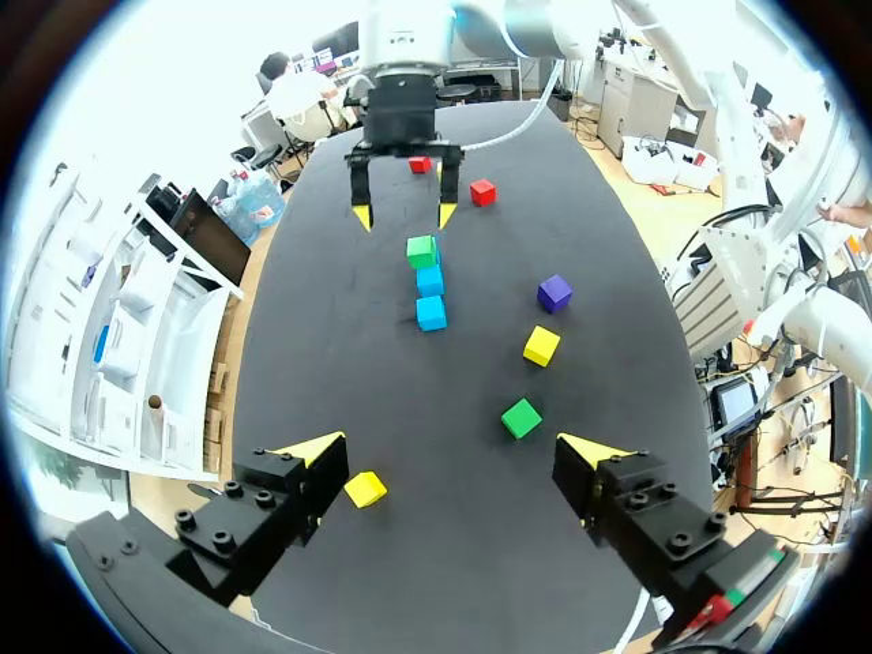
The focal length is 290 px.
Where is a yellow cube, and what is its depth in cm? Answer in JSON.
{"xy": [542, 341], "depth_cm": 30.5}
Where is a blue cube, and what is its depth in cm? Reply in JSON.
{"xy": [431, 307], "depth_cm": 34.3}
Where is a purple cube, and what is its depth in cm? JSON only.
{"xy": [555, 293], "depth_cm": 32.5}
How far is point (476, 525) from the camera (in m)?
0.263
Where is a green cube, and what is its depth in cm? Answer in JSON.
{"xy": [522, 416], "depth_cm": 27.8}
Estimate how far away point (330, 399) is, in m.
0.347
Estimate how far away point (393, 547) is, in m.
0.262
